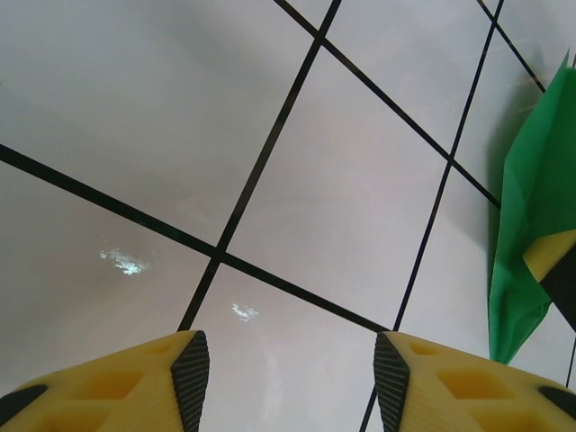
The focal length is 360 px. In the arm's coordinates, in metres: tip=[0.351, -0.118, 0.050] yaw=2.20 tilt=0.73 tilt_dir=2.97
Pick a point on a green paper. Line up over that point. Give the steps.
Green paper: at (538, 188)
Spot straight below the gripper: (228, 314)
Offset right in the image ≈ 0.201 m
Offset up in the image ≈ 0.057 m
Image right, in the arm's axes = (cos(yaw), sin(yaw)) = (cos(2.20), sin(2.20)) = (-0.589, 0.808)
Image up, in the arm's axes = (-sin(yaw), cos(yaw)) = (-0.808, -0.589)
Move = offset right × image right + offset up × image up = 0.201 × (-0.589, 0.808) + 0.057 × (-0.808, -0.589) = (-0.164, 0.129) m
Target = tip + move = (0.351, -0.118) + (-0.164, 0.129) = (0.187, 0.011) m
Distance to move = √((-0.164)² + 0.129²) = 0.209 m
Lined up before the move (within 0.02 m)? 0.209 ≥ 0.02, so no
